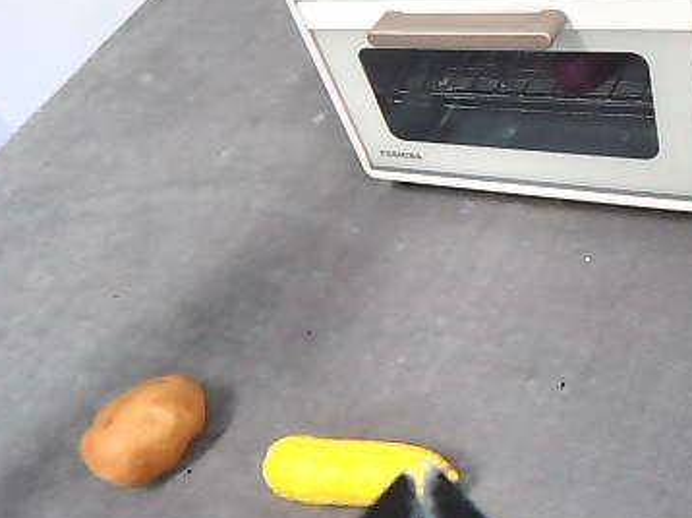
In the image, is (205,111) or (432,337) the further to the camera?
(205,111)

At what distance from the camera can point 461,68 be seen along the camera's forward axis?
63.8 centimetres

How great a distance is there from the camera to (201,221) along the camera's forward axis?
2.754 ft

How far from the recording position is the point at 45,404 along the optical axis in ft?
2.43

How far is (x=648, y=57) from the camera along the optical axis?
1.729 feet

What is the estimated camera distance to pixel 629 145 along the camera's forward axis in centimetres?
59.2

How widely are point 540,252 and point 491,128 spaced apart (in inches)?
3.96

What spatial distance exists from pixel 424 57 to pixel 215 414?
0.31 m

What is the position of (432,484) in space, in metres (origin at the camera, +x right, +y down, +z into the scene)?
(0.012, 0.032, 0.122)

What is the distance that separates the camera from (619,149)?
0.60 metres

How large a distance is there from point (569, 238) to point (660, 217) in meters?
0.07

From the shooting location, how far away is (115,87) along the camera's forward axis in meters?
1.08

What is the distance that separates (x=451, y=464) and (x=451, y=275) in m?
0.17

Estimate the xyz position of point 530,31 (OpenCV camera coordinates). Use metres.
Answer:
(0.111, -0.136, 0.529)

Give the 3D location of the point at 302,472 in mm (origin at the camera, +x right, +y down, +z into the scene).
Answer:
(-28, 137, 554)

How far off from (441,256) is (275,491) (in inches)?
9.24

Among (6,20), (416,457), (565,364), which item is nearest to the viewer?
(416,457)

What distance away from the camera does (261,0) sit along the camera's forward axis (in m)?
1.10

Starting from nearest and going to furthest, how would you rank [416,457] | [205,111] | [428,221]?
[416,457] → [428,221] → [205,111]

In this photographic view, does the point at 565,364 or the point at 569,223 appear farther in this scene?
the point at 569,223

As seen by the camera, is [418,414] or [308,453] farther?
[418,414]

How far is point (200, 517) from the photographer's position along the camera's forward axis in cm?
60.6

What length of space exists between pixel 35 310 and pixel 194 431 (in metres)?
0.27
